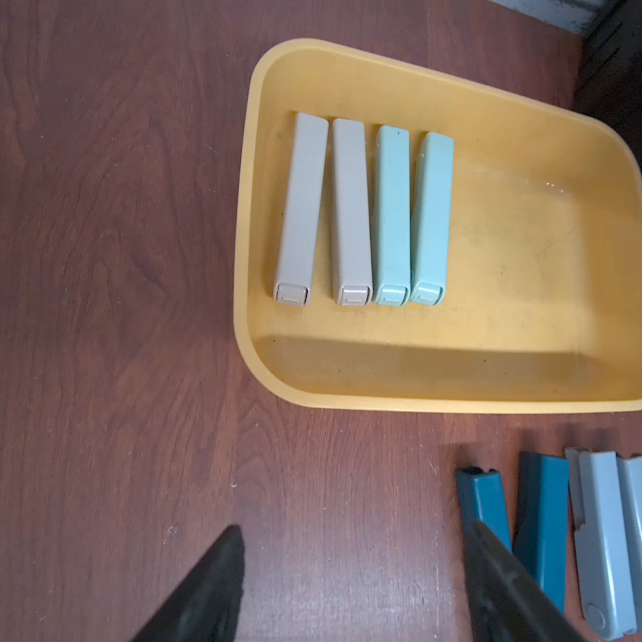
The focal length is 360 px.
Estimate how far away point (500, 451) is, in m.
0.319
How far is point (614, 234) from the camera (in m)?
0.349
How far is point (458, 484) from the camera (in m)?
0.296
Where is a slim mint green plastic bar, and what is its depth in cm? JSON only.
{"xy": [432, 204], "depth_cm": 30.4}
